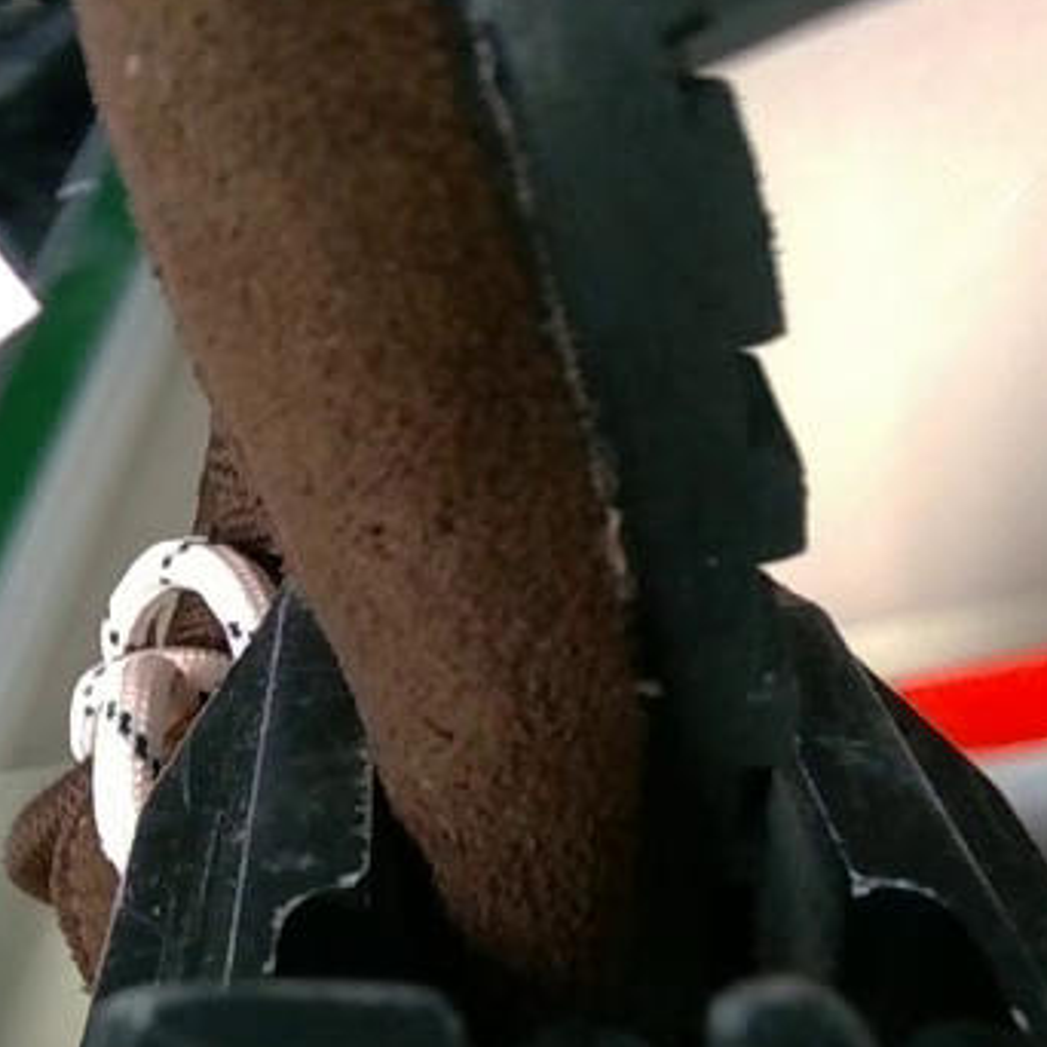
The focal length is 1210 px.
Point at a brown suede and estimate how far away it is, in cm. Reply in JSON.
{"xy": [273, 38], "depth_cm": 5.8}
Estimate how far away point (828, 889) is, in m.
0.062
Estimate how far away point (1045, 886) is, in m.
0.063
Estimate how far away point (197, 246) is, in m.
0.060
